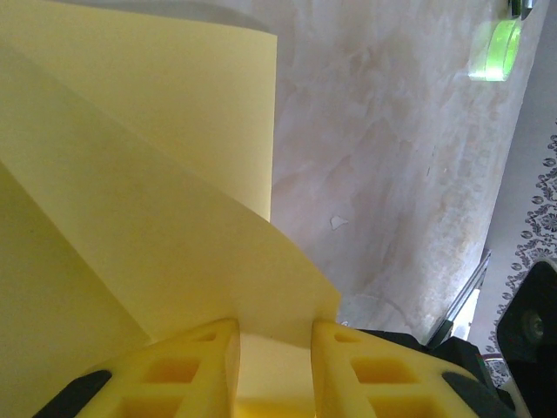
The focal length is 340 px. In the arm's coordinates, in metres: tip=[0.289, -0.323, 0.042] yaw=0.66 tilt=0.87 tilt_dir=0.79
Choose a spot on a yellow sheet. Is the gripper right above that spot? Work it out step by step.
Yellow sheet: pixel (126, 145)
Going straight down, the gripper lands at: (275, 336)
Gap right in the image ≈ -0.024 m
Gap up in the image ≈ 0.053 m
Image right, in the arm's axes = (cos(yaw), sin(yaw)) = (cos(0.66), sin(0.66)) = (0.790, 0.613)
Image up, in the arm's axes = (-sin(yaw), cos(yaw)) = (-0.613, 0.790)
Move = gap right × image right + gap up × image up = -0.024 × (0.790, 0.613) + 0.053 × (-0.613, 0.790) = (-0.051, 0.027) m
Goal = tip + move = (0.289, -0.323) + (-0.051, 0.027) = (0.238, -0.296) m
Length of the move = √((-0.051)² + 0.027²) = 0.058 m
Lined up (within 0.02 m)? 0.058 ≥ 0.02, so no
